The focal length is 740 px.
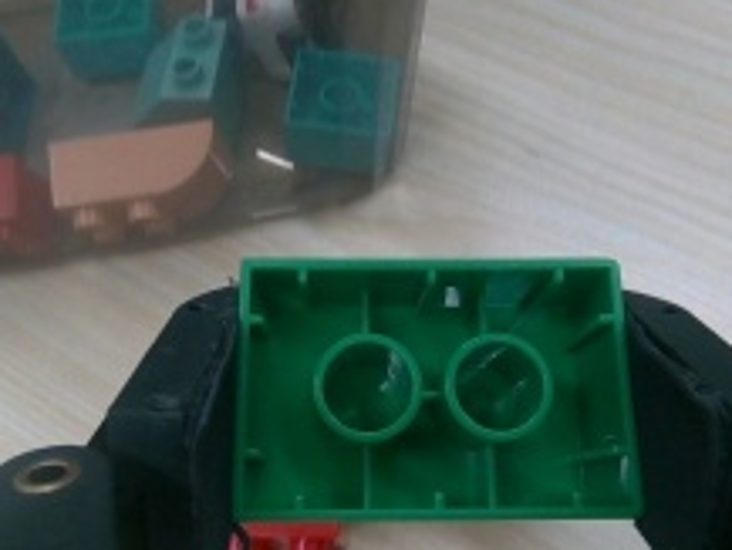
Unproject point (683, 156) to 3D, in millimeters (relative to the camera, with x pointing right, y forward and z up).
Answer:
(105, 244, 39)

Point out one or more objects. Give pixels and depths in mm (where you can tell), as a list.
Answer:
- green brick (433, 393)
- red brick (295, 548): 174 mm

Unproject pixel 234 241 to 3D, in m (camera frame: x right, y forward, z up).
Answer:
(-0.043, 0.239, 0.011)

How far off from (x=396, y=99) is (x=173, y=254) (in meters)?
0.090

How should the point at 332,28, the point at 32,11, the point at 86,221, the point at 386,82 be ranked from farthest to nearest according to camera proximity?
the point at 86,221 > the point at 386,82 > the point at 332,28 > the point at 32,11

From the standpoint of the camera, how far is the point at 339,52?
16.7 centimetres

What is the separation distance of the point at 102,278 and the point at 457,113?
0.131 metres

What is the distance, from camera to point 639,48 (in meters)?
0.265

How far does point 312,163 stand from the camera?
210 millimetres

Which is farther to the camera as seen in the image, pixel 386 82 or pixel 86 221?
pixel 86 221

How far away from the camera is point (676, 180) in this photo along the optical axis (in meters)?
0.240

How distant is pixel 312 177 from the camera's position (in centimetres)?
21.9

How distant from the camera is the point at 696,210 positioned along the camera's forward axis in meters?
0.234

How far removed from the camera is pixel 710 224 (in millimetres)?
232

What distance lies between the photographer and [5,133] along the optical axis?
167mm

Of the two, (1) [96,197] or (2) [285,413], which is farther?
(1) [96,197]

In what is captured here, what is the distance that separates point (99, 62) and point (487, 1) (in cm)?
17.4

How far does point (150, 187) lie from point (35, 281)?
6.3 centimetres
